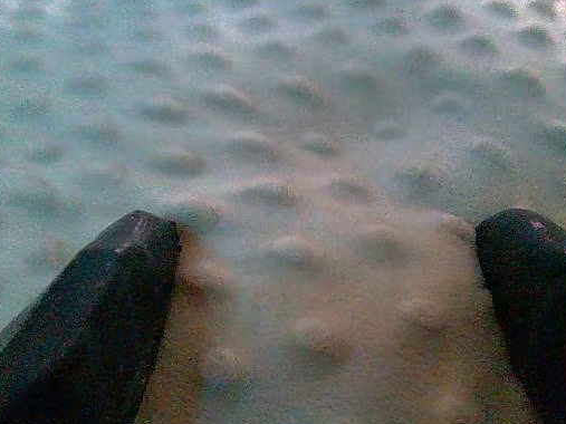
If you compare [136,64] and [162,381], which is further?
[136,64]

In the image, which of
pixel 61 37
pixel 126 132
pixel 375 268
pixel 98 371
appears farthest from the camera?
pixel 61 37

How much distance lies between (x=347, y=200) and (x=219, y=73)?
56mm

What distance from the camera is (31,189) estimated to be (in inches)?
4.21

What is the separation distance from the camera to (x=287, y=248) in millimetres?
93

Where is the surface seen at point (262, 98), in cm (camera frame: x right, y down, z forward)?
(-0.5, -3.1, 12.2)

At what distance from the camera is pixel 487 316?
0.09 meters

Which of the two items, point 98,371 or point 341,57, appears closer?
point 98,371

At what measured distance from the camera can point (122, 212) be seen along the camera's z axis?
0.10 metres

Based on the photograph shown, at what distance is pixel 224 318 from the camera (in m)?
0.09

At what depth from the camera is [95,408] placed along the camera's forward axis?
0.07 meters

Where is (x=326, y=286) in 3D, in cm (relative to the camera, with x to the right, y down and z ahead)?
(0.9, 1.4, 8.9)

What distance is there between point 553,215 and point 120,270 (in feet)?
0.31

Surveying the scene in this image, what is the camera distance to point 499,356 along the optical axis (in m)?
0.08

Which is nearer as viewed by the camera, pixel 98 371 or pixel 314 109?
pixel 98 371

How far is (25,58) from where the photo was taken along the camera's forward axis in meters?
0.14

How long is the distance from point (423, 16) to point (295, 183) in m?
0.08

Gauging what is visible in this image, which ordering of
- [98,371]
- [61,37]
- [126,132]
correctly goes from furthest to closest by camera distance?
[61,37] → [126,132] → [98,371]

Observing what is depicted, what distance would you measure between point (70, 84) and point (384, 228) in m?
0.10

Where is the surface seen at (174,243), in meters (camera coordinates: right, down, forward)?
(-0.022, 0.007, 0.095)

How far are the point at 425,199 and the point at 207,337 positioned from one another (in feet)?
0.18

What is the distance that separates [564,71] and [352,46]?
61mm

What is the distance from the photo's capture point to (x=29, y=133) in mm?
118
